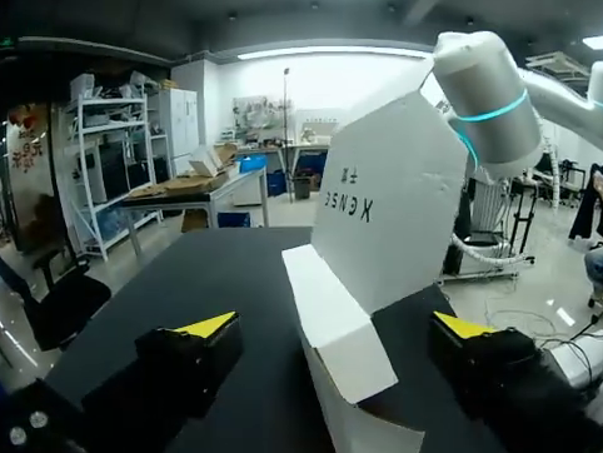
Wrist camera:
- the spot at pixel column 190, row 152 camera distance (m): 3.776
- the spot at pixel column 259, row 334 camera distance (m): 0.390
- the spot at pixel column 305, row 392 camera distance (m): 0.282
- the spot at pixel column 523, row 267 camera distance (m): 1.607
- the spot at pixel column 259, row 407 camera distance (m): 0.263
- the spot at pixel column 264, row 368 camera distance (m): 0.323
